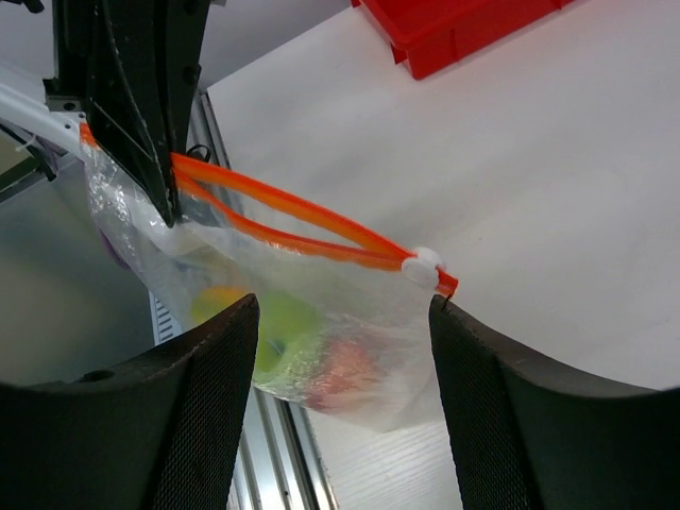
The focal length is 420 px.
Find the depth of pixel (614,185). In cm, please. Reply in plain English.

The depth is 41.2 centimetres.

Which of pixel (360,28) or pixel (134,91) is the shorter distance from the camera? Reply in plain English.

Pixel (134,91), by the look of it.

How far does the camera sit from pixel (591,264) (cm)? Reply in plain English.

The depth is 38.5 centimetres.

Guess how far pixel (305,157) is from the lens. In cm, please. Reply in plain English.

Around 56.8 centimetres.

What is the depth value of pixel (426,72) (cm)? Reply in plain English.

Approximately 55.5 centimetres.

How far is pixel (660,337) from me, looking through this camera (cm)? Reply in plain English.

About 34.0 centimetres from the camera.

